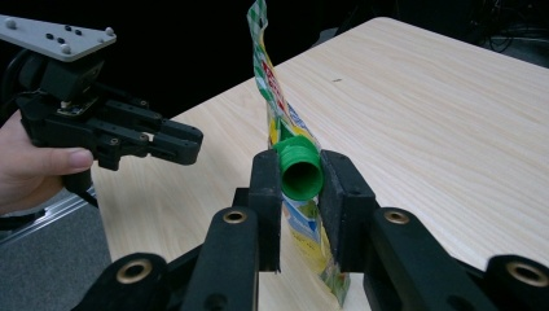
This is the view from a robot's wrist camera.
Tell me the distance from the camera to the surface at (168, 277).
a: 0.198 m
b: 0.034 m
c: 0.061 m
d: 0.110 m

c

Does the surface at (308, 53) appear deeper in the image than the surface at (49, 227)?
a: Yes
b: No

b

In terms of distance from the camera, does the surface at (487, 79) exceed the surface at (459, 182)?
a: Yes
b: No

a

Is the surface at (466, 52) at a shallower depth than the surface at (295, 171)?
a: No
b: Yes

a

